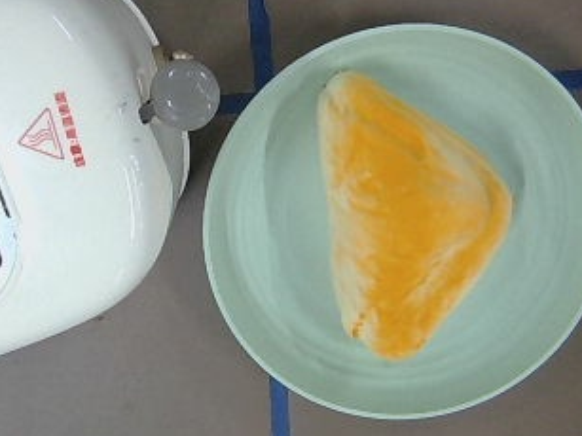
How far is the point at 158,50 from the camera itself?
0.409 meters

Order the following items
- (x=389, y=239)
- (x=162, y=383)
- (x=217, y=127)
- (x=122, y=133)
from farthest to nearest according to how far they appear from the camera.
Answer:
(x=162, y=383) > (x=217, y=127) > (x=389, y=239) > (x=122, y=133)

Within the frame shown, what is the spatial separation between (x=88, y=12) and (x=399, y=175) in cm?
17.7

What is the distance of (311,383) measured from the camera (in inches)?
18.11

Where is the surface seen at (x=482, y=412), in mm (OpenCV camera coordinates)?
(103, 105, 487)

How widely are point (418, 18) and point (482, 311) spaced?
0.507 feet

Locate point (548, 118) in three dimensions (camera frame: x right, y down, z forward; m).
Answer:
(0.125, -0.049, 0.440)

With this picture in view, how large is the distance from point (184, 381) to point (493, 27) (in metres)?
0.242

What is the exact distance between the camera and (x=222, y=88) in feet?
1.433

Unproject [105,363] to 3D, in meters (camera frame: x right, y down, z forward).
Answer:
(-0.100, 0.078, 0.465)

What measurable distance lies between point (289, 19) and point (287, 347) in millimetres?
167

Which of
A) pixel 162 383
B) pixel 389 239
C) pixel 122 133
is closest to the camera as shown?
pixel 122 133

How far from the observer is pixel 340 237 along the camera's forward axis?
42.4cm

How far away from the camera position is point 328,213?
449 mm

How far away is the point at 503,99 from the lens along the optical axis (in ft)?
1.443

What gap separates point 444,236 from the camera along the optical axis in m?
0.419

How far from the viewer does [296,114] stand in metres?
0.434

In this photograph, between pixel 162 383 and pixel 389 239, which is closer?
pixel 389 239

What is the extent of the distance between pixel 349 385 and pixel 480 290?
8.4 centimetres

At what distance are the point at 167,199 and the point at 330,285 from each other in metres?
0.166

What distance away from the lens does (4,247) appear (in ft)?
0.962

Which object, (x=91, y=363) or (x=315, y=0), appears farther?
(x=91, y=363)
